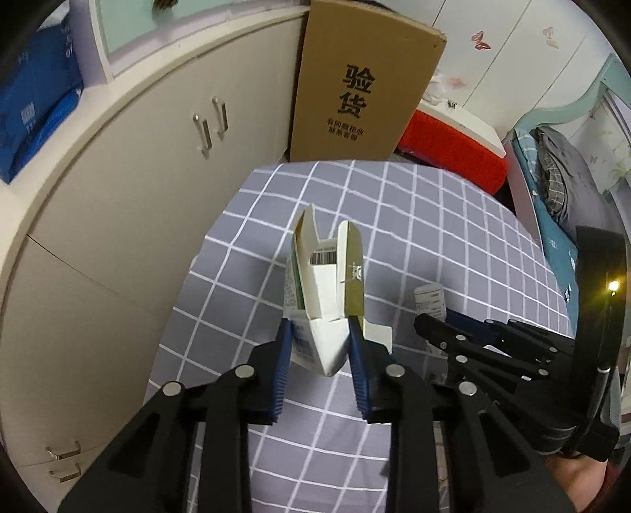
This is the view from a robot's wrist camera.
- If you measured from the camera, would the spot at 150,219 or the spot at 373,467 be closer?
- the spot at 373,467
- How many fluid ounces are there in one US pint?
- 16 US fluid ounces
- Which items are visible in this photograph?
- The photograph shows a carton held by a gripper, a second robotic gripper, a cardboard box, a checked cloth, cabinets, a red item, a blue package and a bed.
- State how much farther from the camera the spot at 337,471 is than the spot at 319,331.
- 4.4 cm
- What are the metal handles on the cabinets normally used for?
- They are normally used for pulling the cabinet doors or drawers open and closed.
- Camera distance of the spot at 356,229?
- 12.5 cm
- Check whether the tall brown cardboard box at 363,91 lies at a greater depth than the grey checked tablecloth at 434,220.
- yes
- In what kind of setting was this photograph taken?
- It was taken in a furnished indoor room that appears to be a bedroom.
